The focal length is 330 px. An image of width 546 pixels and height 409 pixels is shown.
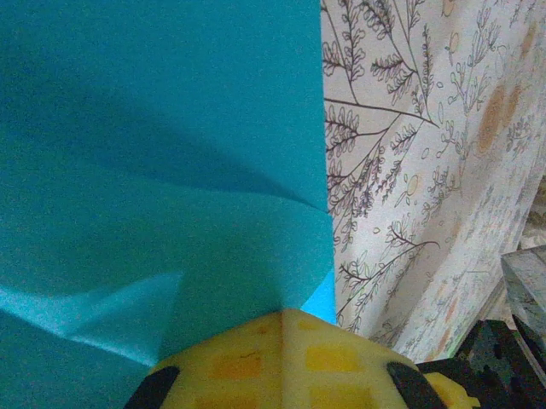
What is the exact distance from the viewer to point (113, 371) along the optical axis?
0.06 m

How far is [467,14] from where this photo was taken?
124mm

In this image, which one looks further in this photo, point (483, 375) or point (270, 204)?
point (483, 375)

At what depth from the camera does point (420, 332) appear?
0.22 meters

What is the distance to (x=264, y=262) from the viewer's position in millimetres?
81

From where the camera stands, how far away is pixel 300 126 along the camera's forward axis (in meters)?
0.08

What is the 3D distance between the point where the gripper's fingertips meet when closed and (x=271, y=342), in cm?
2.2

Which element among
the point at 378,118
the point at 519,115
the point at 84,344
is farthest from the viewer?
the point at 519,115

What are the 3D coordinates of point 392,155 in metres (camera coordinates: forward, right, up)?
(0.114, 0.040, 0.017)

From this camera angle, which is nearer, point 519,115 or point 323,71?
point 323,71

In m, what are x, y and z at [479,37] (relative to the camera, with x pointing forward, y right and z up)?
(0.139, 0.086, 0.071)

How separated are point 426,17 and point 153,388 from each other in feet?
0.40

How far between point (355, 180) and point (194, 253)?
0.183ft

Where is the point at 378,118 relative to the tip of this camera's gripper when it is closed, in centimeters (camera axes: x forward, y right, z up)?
(0.6, 2.9, 6.1)

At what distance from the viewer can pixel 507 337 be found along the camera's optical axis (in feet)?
0.49

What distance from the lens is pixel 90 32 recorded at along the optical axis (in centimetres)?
4.4

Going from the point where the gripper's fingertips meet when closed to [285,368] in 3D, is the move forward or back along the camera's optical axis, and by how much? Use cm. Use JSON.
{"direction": "back", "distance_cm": 3.2}

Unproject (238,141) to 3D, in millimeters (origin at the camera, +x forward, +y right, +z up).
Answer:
(66, -7, 13)

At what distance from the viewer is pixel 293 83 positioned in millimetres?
71

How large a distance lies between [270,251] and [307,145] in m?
0.03

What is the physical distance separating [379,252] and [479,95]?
9.9 cm

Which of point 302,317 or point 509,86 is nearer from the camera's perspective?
point 302,317

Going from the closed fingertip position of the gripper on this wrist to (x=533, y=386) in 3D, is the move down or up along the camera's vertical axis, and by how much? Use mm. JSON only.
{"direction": "down", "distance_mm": 38}

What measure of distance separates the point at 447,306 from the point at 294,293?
217mm

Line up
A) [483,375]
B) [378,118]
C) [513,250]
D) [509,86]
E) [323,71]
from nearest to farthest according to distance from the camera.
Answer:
[323,71] < [378,118] < [483,375] < [509,86] < [513,250]

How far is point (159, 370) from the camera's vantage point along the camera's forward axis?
63 millimetres
